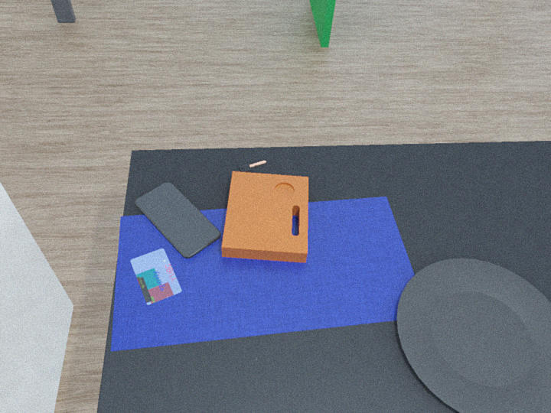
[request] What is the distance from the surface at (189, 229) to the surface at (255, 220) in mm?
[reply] Approximately 108 mm
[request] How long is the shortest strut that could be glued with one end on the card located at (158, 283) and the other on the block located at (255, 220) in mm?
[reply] Approximately 78 mm
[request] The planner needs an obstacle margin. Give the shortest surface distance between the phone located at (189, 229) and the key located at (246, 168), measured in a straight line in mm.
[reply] Approximately 113 mm
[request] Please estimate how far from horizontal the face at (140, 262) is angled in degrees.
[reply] Approximately 0 deg
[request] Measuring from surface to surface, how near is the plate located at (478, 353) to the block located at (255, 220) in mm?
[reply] Approximately 153 mm
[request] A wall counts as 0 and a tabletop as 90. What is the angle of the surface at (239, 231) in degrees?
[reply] Approximately 90 deg
